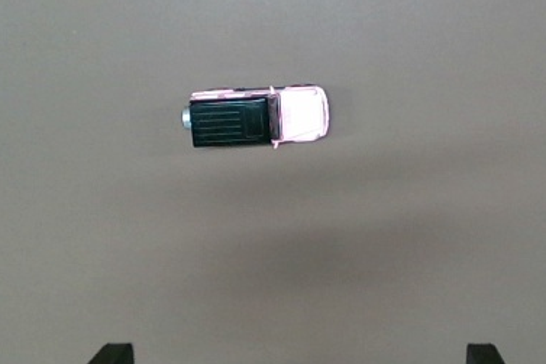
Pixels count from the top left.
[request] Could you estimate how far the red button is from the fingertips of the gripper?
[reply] Red button not visible
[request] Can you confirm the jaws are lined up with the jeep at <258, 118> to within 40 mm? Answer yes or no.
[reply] No
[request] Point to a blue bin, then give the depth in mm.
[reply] No blue bin in this image
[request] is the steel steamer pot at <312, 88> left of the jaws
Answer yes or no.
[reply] Steel steamer pot not found
